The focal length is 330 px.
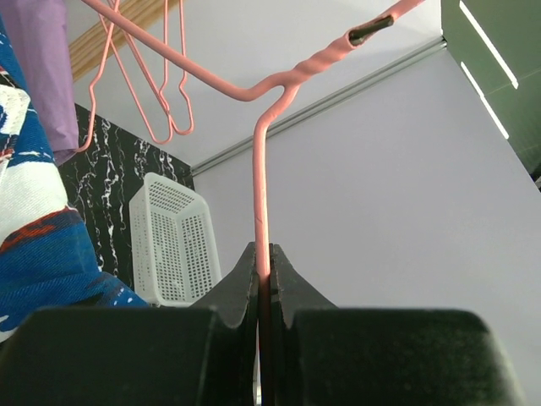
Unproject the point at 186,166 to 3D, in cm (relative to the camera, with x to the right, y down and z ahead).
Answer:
(-31.8, -14.9, 122.7)

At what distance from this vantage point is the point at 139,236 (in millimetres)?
802

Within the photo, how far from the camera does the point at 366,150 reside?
3.327 feet

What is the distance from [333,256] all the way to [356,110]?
476mm

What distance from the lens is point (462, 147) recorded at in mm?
897

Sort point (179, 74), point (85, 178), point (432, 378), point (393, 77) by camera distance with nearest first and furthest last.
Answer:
point (432, 378)
point (85, 178)
point (179, 74)
point (393, 77)

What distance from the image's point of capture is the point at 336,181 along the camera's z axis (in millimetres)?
1029

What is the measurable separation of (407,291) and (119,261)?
73.1cm

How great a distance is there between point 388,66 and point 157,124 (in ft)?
2.447

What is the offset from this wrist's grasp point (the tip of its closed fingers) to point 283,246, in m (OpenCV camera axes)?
(0.039, 0.108, 0.895)

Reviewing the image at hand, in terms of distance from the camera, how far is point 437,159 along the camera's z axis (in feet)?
3.007

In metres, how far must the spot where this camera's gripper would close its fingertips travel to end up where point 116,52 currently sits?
0.565

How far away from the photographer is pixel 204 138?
113.1 centimetres

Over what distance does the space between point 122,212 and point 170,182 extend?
0.487 ft

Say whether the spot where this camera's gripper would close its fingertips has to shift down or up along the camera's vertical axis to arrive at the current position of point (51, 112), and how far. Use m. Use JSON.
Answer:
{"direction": "up", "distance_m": 0.125}

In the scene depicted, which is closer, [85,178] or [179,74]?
[85,178]

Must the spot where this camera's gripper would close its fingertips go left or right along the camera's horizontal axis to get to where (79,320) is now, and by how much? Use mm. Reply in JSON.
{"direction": "left", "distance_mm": 17}

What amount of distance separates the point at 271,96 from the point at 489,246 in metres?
0.730

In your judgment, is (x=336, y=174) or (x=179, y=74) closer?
(x=179, y=74)

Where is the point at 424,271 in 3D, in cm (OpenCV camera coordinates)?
(40.1, 17.0, 85.7)

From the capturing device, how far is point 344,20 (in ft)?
2.756

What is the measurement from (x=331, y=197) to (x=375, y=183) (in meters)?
0.137

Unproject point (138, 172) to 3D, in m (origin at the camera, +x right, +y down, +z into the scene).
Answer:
(-0.394, -0.100, 0.970)

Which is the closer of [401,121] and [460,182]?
[460,182]

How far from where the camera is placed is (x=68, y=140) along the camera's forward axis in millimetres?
375

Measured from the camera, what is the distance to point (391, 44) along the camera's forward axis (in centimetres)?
95.8

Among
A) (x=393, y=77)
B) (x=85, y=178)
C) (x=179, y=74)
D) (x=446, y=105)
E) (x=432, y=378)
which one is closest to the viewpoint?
(x=432, y=378)
